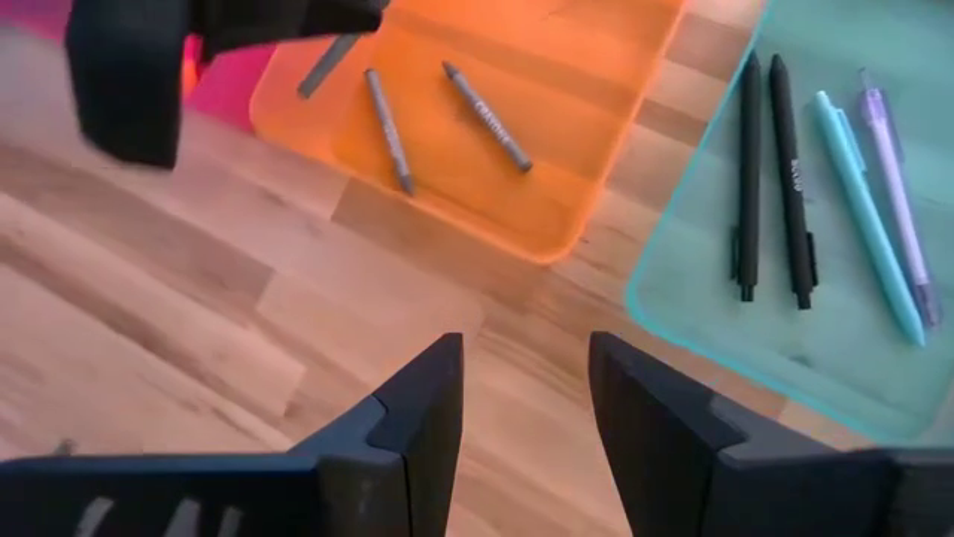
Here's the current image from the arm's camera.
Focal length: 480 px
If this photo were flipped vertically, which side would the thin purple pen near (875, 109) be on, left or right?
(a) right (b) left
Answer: (a)
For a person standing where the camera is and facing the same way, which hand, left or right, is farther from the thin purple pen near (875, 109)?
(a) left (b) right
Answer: (a)
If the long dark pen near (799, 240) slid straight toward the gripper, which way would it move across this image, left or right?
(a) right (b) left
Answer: (b)
